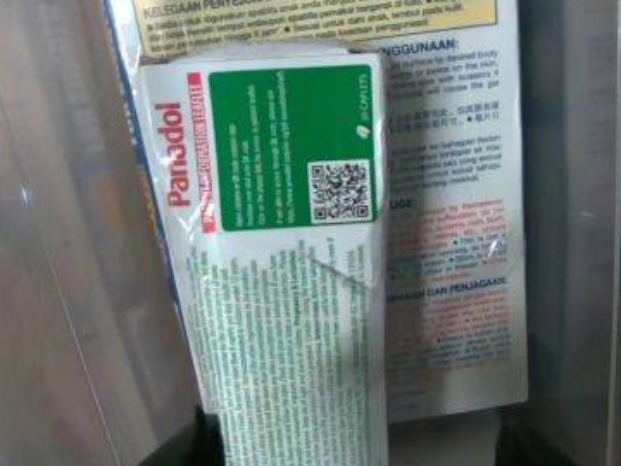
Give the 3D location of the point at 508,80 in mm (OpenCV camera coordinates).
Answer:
(52, -40, 144)

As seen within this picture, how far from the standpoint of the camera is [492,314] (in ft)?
0.537

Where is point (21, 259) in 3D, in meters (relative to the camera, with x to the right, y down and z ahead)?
(-0.095, 0.009, 0.193)

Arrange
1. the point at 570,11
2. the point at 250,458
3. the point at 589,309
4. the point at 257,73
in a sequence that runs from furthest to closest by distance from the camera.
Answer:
the point at 589,309, the point at 570,11, the point at 250,458, the point at 257,73

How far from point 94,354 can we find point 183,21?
4.76 inches

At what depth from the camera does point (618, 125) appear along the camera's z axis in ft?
0.572

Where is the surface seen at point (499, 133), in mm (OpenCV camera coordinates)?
(51, -27, 148)

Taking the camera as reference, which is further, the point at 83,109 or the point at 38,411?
the point at 38,411

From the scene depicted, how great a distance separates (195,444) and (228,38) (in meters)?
0.100

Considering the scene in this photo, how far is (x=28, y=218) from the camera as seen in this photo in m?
0.189

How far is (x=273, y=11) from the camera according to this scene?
0.141m

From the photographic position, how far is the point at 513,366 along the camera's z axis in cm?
17.0

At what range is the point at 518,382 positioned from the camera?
0.172 metres

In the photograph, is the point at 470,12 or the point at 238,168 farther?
the point at 470,12

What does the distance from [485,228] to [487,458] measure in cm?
10.4

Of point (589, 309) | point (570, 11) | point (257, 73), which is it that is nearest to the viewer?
point (257, 73)

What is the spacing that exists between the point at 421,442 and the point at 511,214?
9.9 centimetres

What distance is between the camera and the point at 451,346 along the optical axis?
0.165 m

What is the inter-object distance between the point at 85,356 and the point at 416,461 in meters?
0.127

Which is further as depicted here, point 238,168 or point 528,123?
point 528,123

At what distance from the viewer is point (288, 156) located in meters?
0.109

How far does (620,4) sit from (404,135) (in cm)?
8.4

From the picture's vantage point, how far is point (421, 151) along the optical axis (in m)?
0.149
